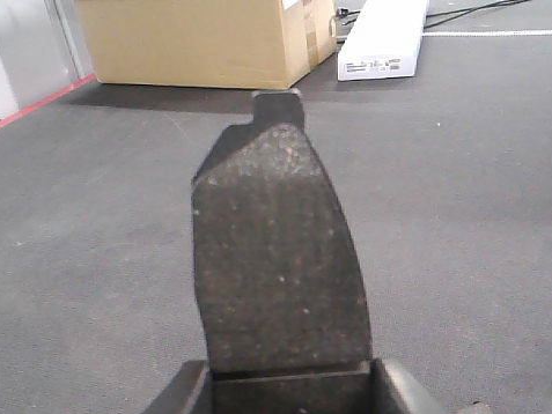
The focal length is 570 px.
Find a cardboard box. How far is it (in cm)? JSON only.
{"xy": [205, 39], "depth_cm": 105.8}
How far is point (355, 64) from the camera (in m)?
1.03
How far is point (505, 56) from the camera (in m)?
1.06
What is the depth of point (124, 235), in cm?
68.2
